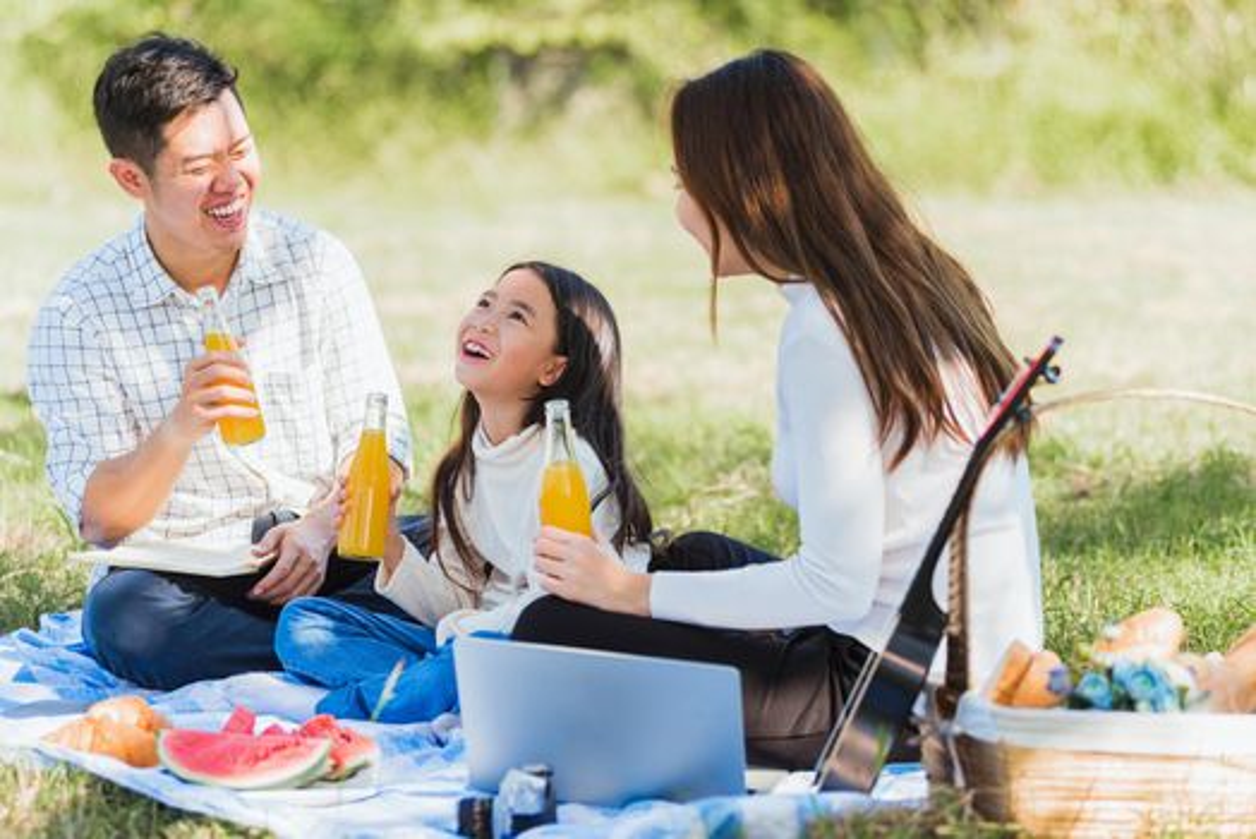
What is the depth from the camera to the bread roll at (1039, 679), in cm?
473.4
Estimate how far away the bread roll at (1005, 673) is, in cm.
478.5
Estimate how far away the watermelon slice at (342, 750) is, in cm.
553.7
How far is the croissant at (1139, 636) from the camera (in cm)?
508.2
